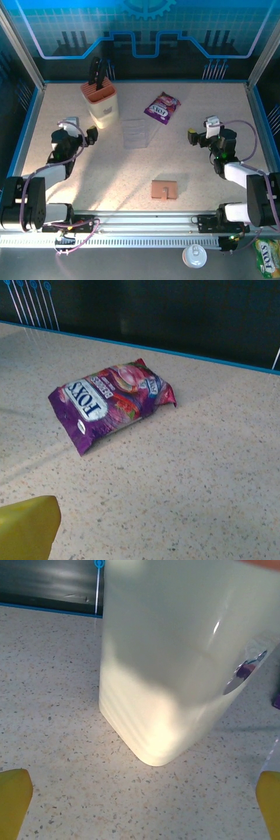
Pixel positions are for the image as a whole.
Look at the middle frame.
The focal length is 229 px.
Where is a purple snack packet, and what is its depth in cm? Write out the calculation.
Position in the image: (112, 400)
Edges: (63, 425), (157, 375)
Size in the image = sqrt((157 - 63)**2 + (425 - 375)**2) = 106 px
True size ~ 14.4 cm
Depth = focal length * true size / size in the image = 229 * 14.4 / 106 = 31.1 cm
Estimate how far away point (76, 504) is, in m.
0.227
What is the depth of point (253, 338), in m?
0.427
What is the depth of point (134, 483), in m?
0.247
